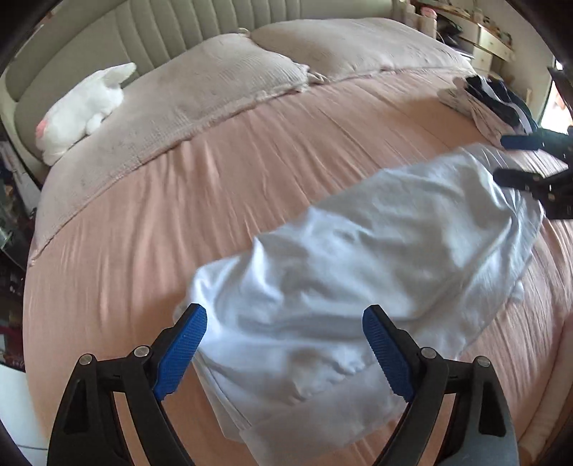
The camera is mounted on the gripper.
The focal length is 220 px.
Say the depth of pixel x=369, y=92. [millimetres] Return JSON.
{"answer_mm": 273}
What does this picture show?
A rumpled white cloth item lies on a bed with a pinkish cover, with black gripper fingers with blue tips in front of it and another black gripper reaching in from the right.
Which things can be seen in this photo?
Bed, pillows, white plush toy, white cloth item, dark folded fabric, black grippers
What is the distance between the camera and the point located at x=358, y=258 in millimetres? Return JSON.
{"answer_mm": 141}
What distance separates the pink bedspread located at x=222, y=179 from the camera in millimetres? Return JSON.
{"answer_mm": 216}
